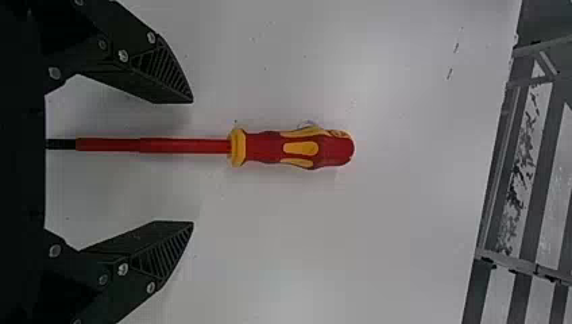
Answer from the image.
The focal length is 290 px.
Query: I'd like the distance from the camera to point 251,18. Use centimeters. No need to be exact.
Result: About 22 centimeters
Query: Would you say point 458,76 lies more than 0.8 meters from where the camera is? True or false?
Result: False
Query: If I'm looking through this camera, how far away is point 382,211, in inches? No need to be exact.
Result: About 12 inches
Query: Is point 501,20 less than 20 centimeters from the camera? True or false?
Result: False
